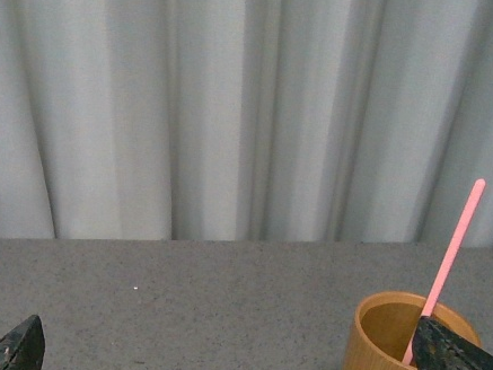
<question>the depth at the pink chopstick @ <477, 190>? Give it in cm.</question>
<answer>32.0</answer>
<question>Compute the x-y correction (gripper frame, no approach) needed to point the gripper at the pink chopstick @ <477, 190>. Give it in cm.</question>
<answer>20.3 to the right, 6.8 down</answer>
